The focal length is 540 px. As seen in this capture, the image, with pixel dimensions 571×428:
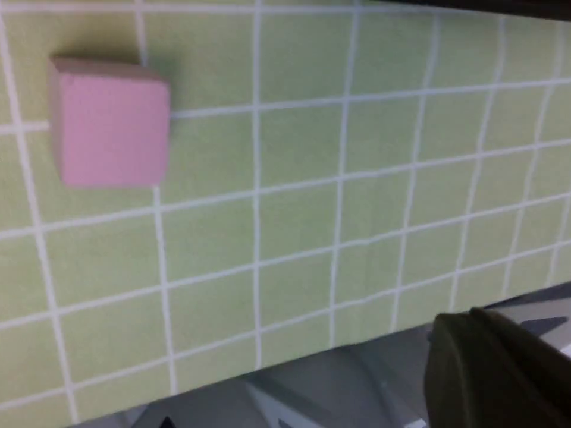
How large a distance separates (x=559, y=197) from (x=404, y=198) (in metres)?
0.134

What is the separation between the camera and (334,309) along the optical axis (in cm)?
30.9

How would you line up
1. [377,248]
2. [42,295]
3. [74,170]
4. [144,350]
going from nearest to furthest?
[74,170] < [42,295] < [144,350] < [377,248]

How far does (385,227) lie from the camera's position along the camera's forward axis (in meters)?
0.302

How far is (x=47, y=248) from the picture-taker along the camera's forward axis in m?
0.214

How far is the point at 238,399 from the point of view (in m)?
0.486

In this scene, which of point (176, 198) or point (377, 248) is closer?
point (176, 198)

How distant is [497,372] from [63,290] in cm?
18.4

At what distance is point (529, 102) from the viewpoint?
0.318m

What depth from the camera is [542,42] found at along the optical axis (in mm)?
304

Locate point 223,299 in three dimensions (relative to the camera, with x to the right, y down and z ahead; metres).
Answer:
(-0.031, 0.043, 0.267)

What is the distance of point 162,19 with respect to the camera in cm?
20.3

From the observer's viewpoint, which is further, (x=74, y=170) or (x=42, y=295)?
(x=42, y=295)

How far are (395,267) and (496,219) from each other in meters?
0.078

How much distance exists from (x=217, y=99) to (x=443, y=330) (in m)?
0.150

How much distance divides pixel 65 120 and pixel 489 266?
0.286m

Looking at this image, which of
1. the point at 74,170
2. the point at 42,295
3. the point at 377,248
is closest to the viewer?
the point at 74,170

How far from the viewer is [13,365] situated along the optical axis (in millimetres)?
227

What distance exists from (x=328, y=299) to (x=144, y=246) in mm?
115

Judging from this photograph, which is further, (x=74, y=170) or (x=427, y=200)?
(x=427, y=200)

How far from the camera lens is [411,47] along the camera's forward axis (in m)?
0.264

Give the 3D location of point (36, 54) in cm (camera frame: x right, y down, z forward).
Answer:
(-8.8, -5.6, 18.7)

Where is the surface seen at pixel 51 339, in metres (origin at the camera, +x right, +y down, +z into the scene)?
(-0.102, 0.055, 0.231)
